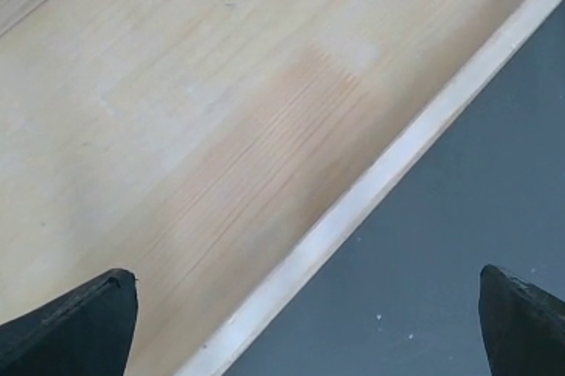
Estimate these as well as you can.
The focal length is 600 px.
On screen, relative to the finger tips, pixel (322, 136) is higher.
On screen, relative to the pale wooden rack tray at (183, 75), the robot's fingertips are lower.
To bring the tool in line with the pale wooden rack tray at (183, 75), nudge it left.
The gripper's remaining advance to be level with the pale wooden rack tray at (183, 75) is 201 millimeters.
